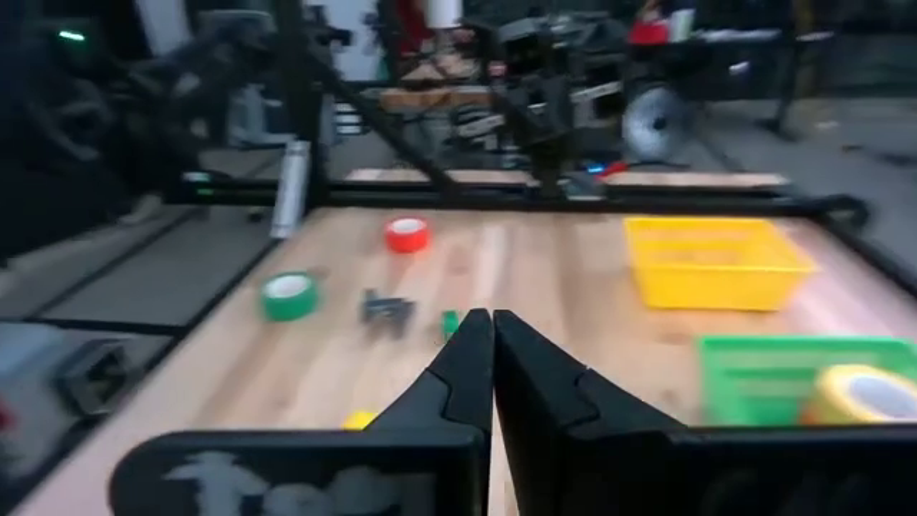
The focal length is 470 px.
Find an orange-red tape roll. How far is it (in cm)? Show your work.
Pixel: (406, 230)
Edge pixels: (386, 235), (429, 235)
Size in pixels = 429 − 386 = 43 px
Real size ≈ 5.6 cm
Depth = focal length × real size ÷ size in pixels = 470 × 5.6 ÷ 43 = 61.2 cm
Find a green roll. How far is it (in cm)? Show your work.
Pixel: (291, 288)
Edge pixels: (263, 301), (316, 292)
Size in pixels = √((316 − 263)² + (301 − 292)²) = 54 px
Real size ≈ 5.4 cm
Depth = focal length × real size ÷ size in pixels = 470 × 5.4 ÷ 54 = 47.0 cm
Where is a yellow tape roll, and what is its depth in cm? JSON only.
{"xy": [864, 394], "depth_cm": 30.8}
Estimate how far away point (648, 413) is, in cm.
6.4
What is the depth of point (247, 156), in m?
0.828
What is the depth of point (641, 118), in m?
3.205
